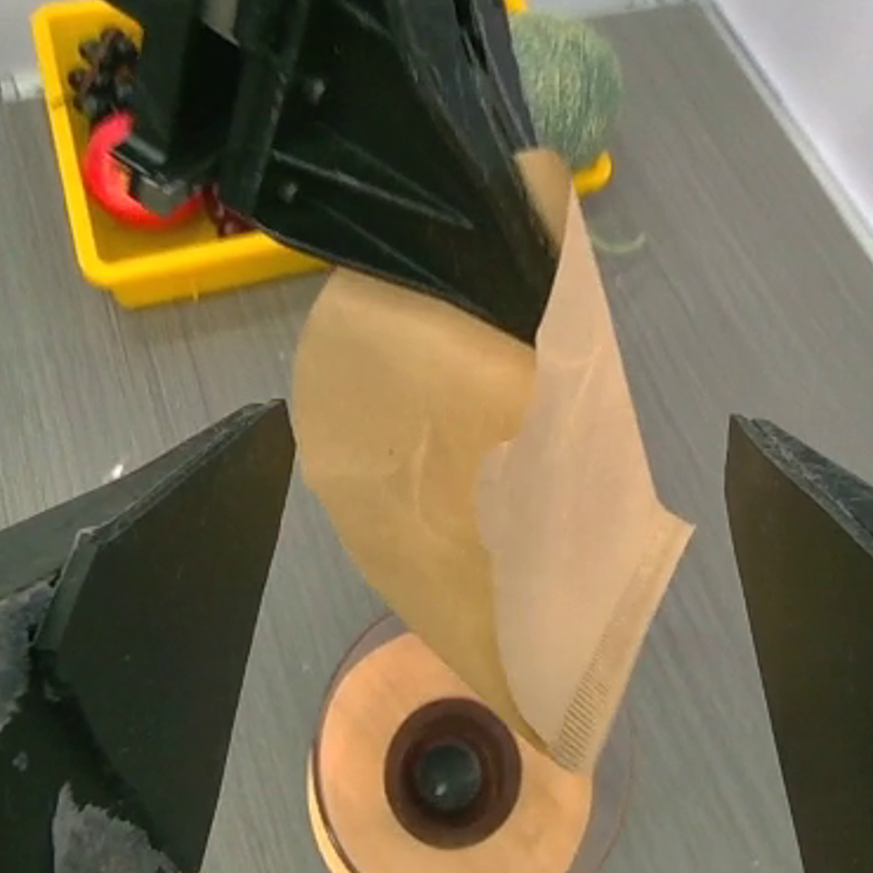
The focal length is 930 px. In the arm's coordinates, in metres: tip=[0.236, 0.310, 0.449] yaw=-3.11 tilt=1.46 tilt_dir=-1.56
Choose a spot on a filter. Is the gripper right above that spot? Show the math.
Filter: at (470, 465)
Spot straight below the gripper: (376, 733)
Gap right in the image: about 0.004 m
Gap up in the image: about 0.021 m
Image right, in the arm's axes = (cos(yaw), sin(yaw)) = (cos(-3.11), sin(-3.11)) = (-1.000, -0.032)
Image up, in the arm's axes = (-sin(yaw), cos(yaw)) = (0.032, -1.000)
Move = gap right * image right + gap up * image up = 0.004 * (-1.000, -0.032) + 0.021 * (0.032, -1.000) = (-0.003, -0.021) m
Goal = tip + move = (0.236, 0.310) + (-0.003, -0.021) = (0.233, 0.289) m
Length of the move = sqrt((-0.003)^2 + (-0.021)^2) = 0.021 m
Lined up (within 0.02 m)? 0.021 >= 0.02, so no
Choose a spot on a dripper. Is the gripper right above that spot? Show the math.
Dripper: at (366, 798)
Spot straight below the gripper: (376, 733)
Gap right in the image: about -0.002 m
Gap up in the image: about -0.025 m
Image right, in the arm's axes = (cos(yaw), sin(yaw)) = (cos(-3.11), sin(-3.11)) = (-1.000, -0.032)
Image up, in the arm's axes = (-sin(yaw), cos(yaw)) = (0.032, -1.000)
Move = gap right * image right + gap up * image up = -0.002 * (-1.000, -0.032) + (-0.025) * (0.032, -1.000) = (0.001, 0.025) m
Goal = tip + move = (0.236, 0.310) + (0.001, 0.025) = (0.237, 0.335) m
Length of the move = sqrt(0.001^2 + 0.025^2) = 0.025 m
Lined up (within 0.02 m)? 0.025 >= 0.02, so no
